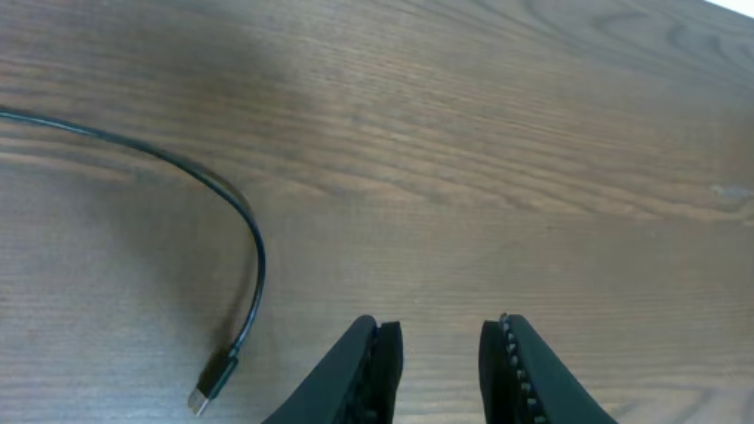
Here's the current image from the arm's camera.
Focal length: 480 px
Along the tool axis, the small plug near (222,363) sits beyond the tool tip by 6.1 inches.
Compared with the fingertips, the small plug near (222,363) sits off to the side by 5.6 inches left.
